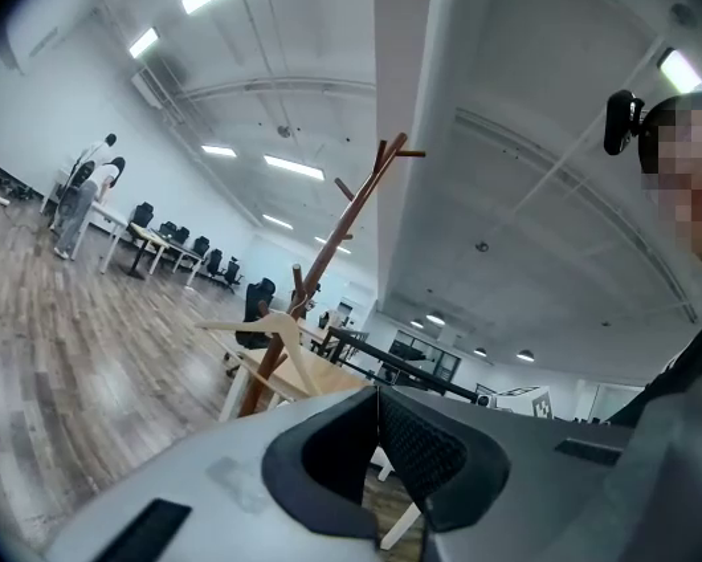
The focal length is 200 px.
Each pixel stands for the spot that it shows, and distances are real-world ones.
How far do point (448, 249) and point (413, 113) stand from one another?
3240 mm

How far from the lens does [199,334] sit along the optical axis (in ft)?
7.564

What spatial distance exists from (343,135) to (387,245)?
78.60 inches

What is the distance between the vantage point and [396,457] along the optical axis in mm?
75

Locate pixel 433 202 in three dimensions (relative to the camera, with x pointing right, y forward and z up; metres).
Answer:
(1.263, 2.842, 1.243)

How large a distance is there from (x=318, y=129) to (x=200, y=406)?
3854 mm

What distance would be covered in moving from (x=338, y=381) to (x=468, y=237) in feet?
10.221

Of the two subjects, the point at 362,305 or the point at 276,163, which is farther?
the point at 362,305

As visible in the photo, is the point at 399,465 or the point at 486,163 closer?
the point at 399,465

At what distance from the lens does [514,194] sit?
6.209 feet

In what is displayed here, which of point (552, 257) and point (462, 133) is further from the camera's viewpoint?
point (552, 257)

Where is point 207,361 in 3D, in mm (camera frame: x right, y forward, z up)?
(-1570, 1857, -841)

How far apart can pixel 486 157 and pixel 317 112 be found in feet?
8.108

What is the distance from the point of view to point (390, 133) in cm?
97.0

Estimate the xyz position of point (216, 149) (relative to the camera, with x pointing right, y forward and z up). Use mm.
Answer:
(-2763, 3319, 2664)

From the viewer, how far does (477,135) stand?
5.226 feet

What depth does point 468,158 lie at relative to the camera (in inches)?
74.79

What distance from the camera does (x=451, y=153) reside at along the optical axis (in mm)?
1975

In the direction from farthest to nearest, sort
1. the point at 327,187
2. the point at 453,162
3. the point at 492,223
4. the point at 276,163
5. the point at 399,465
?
1. the point at 327,187
2. the point at 276,163
3. the point at 492,223
4. the point at 453,162
5. the point at 399,465

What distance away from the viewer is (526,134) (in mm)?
1240

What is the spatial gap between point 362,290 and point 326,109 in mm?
4137

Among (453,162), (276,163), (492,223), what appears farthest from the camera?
(276,163)

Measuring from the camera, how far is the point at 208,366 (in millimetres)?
1780
